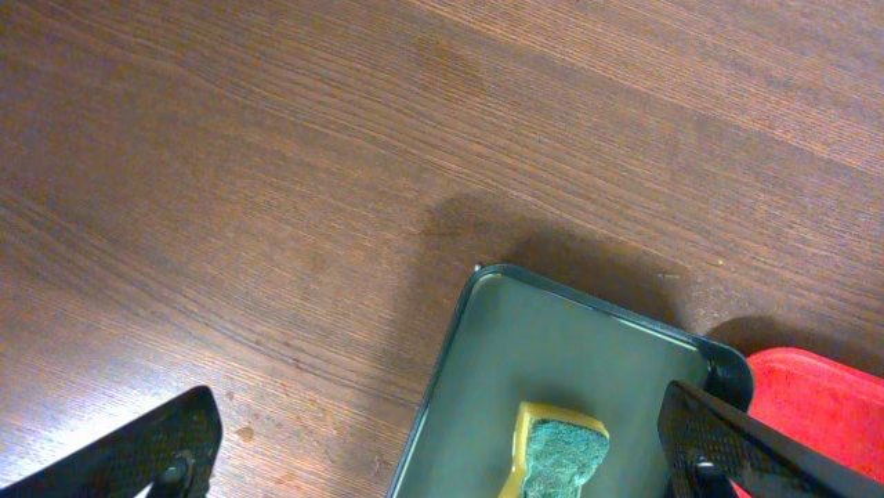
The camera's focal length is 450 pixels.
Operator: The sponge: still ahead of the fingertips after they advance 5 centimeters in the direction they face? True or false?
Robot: true
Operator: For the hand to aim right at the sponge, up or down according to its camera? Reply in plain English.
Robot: The gripper should go down.
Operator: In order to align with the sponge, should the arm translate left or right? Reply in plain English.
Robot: The answer is right.
